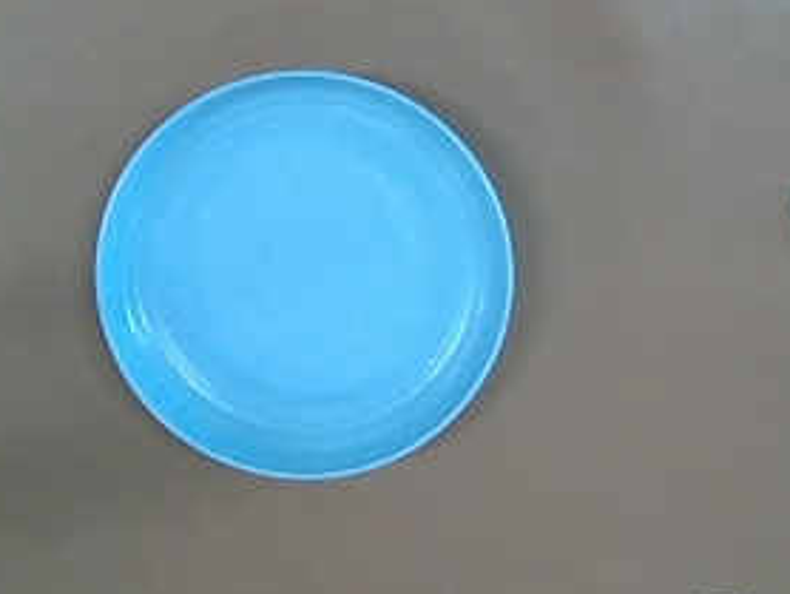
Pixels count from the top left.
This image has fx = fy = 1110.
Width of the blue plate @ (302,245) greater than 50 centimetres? no
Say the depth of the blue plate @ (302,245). 54.3 centimetres
